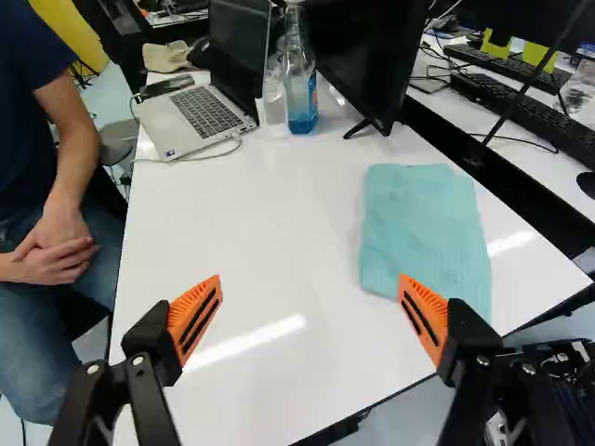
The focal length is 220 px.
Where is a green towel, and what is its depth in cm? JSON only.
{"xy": [423, 224], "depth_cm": 32.2}
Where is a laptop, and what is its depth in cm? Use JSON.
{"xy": [200, 115], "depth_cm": 56.3}
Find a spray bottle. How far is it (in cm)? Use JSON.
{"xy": [299, 75], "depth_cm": 42.8}
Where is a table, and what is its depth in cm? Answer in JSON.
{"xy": [252, 214], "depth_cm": 37.6}
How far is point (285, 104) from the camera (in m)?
0.487
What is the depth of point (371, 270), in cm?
29.5
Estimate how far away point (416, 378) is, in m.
0.229
